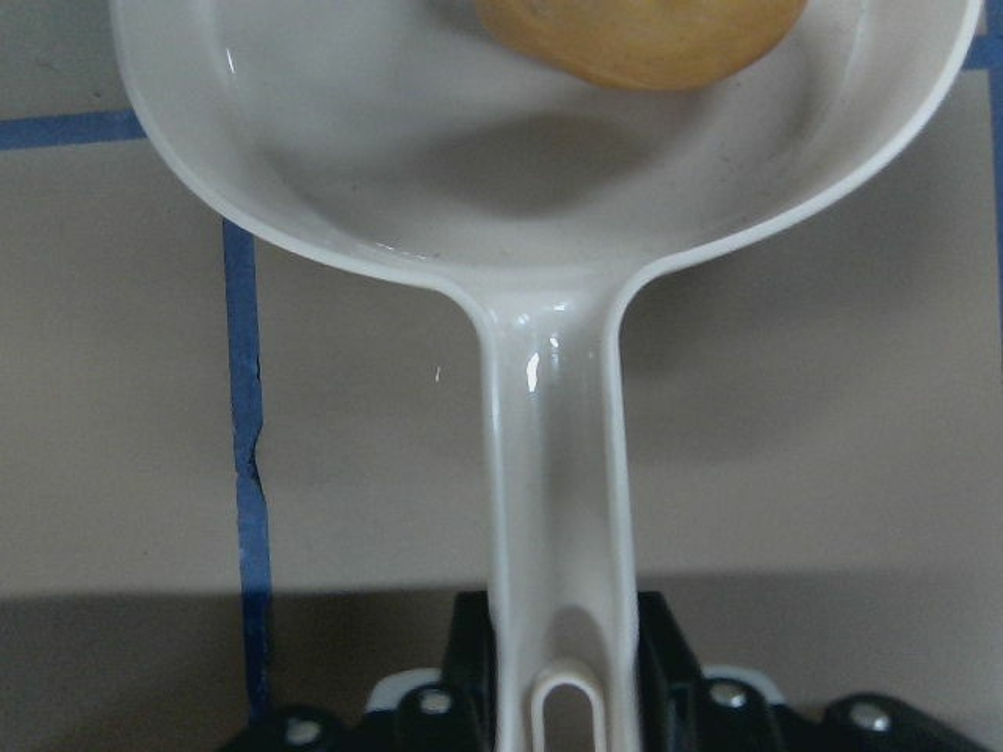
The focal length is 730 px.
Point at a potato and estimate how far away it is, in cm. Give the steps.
Position in the image: (644, 30)
Opposite edges: (506, 46), (774, 46)
Apparent size = 774 − 506 = 268 px
Real size ≈ 7.5 cm
Distance = focal length × real size / apparent size = 730 × 7.5 / 268 = 20.4 cm
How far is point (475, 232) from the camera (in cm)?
22.6
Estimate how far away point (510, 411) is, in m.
0.15
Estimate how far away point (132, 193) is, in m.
0.24
